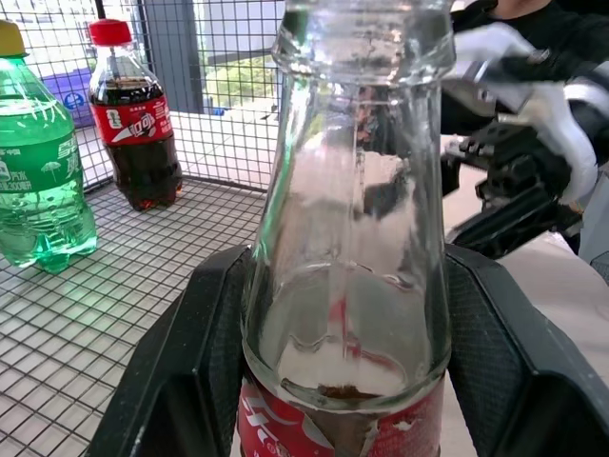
I'm about to grab the bottle seen at (129, 109). How wide is it? -> 2.3 in
What is the longest dimension of the bottle seen at (129, 109)? -> 6.0 in
Where along the depth axis is the bottle seen at (129, 109), counting from the camera? -> 11.7 in
